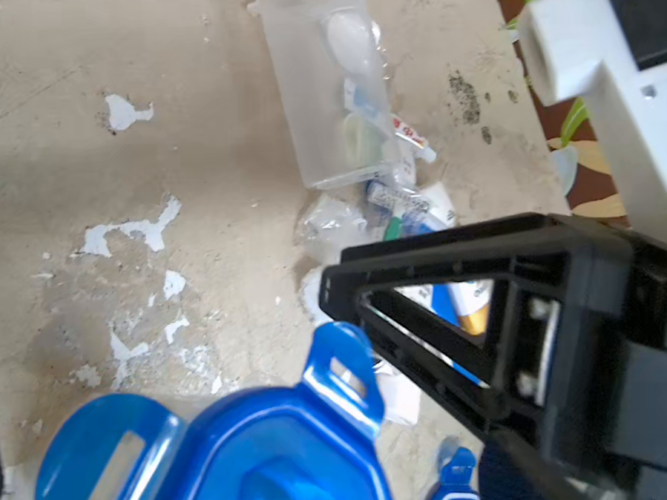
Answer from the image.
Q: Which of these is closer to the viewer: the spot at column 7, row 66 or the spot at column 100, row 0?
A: the spot at column 7, row 66
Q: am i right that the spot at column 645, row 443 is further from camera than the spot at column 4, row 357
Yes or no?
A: no
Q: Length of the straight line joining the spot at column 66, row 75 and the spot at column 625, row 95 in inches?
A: about 10.0 in
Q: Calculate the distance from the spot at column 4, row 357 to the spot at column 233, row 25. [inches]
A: about 9.8 in
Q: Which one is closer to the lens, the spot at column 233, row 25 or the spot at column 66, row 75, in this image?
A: the spot at column 66, row 75
